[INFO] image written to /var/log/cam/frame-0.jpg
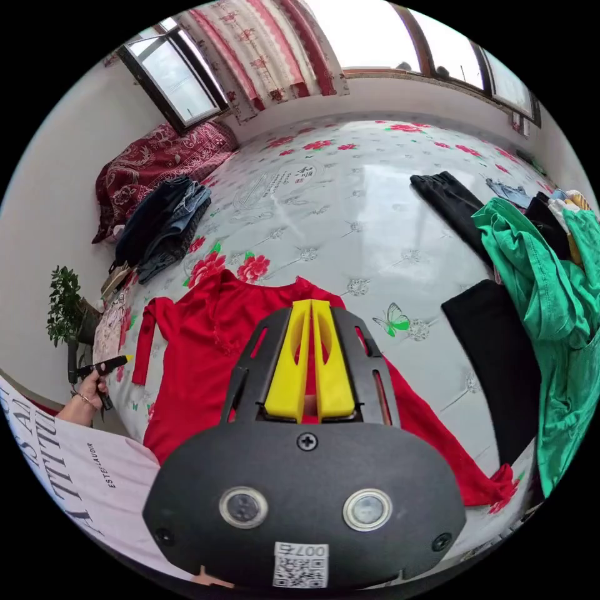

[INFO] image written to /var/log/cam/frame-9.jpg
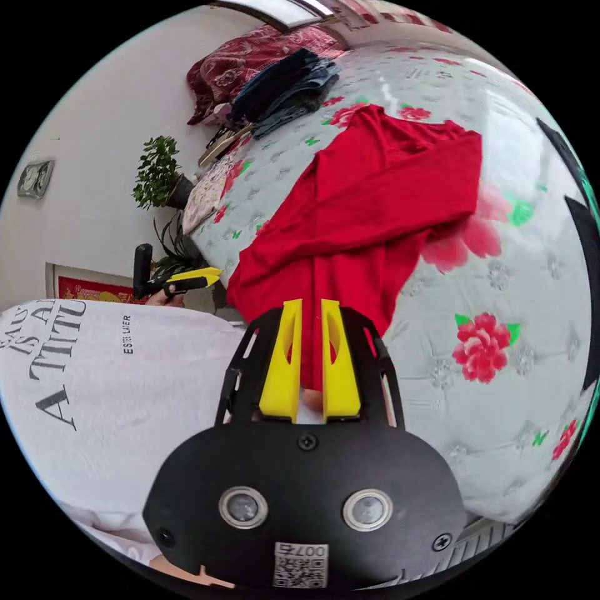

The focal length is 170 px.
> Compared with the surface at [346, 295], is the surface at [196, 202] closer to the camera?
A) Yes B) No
B)
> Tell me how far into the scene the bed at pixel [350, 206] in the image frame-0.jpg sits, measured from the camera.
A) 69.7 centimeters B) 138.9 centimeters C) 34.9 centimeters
C)
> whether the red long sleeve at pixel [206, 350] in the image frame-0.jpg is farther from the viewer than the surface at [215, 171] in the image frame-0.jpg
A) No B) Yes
A)
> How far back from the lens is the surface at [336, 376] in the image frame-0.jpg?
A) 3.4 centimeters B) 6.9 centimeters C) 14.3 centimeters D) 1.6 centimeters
B)
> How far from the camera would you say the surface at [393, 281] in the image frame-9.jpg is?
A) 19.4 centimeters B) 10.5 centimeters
A)
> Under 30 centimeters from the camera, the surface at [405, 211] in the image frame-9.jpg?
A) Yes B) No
A)
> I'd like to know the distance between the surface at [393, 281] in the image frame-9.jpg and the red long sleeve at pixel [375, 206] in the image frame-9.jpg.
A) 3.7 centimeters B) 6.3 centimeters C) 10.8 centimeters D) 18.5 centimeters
C)
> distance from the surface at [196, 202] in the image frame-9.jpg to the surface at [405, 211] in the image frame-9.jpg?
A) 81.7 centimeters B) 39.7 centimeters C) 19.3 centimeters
A)
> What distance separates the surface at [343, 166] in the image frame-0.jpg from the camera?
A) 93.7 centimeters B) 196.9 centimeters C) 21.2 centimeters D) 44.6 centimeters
D)
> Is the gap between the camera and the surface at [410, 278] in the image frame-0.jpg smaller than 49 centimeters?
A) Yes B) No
A)
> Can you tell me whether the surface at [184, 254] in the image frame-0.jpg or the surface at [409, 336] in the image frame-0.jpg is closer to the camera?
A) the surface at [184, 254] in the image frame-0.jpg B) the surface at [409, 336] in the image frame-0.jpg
B)
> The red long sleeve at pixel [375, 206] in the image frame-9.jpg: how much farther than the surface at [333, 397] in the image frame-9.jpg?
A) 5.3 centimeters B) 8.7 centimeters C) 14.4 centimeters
C)
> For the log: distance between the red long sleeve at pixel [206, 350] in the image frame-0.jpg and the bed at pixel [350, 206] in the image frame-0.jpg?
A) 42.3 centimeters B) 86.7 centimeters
A)
